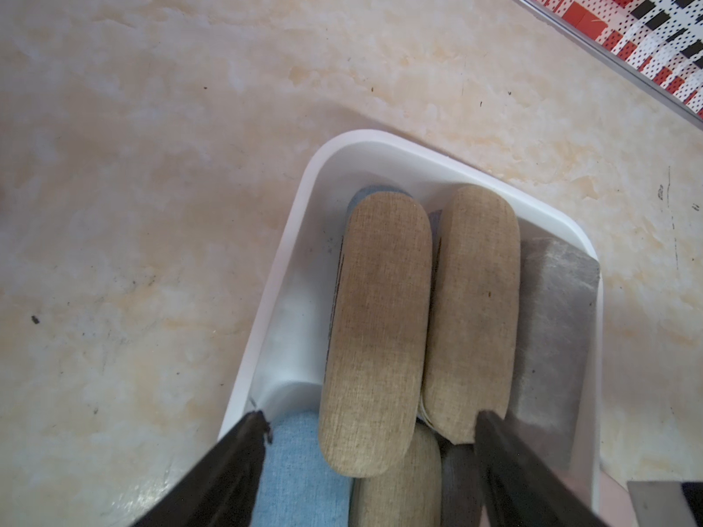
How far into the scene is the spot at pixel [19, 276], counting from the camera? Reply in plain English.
0.196 metres, roughly.

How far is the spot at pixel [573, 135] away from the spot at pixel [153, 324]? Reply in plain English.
Roughly 0.479 metres.

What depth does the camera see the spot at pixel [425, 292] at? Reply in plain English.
0.186 metres, roughly.

